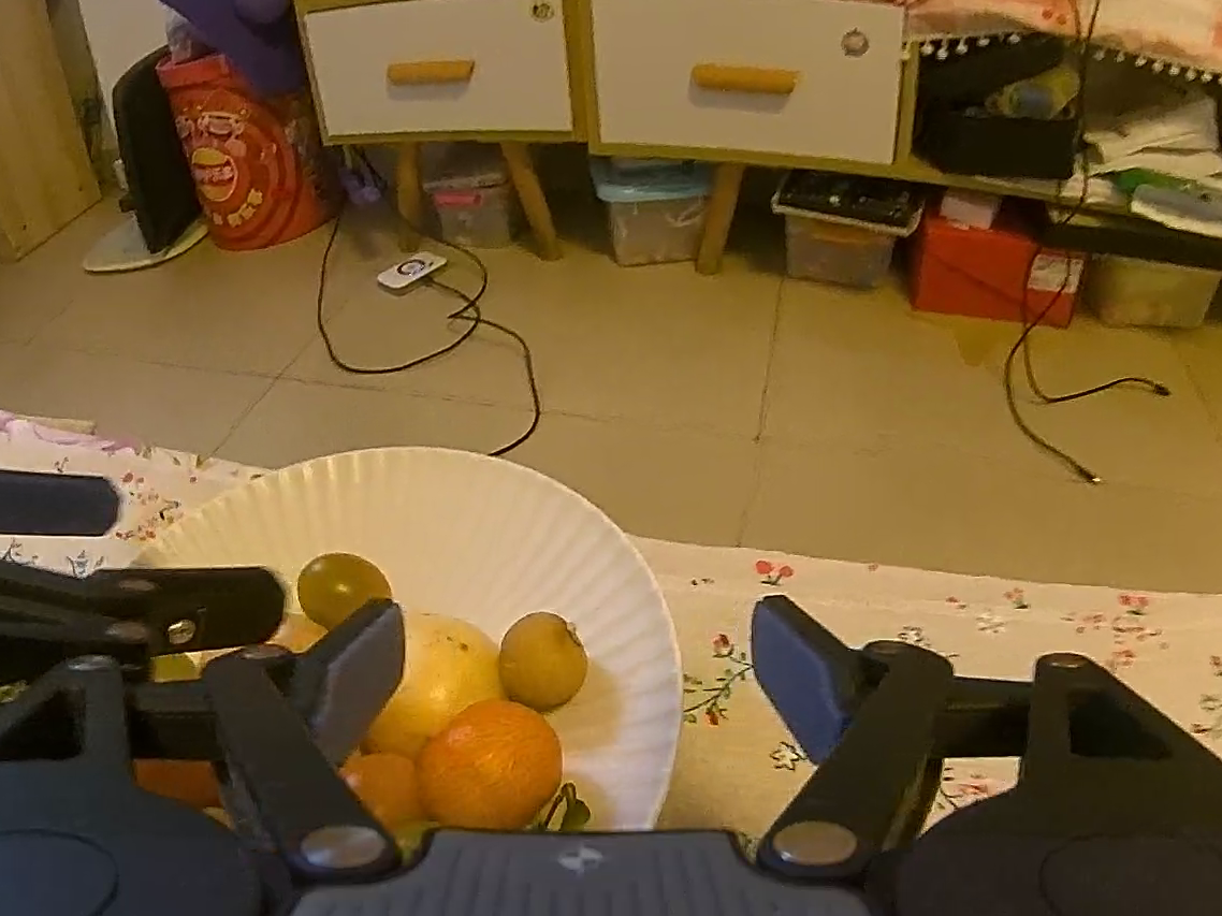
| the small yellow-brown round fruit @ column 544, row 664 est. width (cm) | 2.4 |
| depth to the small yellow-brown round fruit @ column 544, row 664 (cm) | 21.0 |
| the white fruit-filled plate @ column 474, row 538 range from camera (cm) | 27.1 |
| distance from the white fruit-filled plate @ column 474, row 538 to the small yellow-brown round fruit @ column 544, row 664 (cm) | 7.1 |
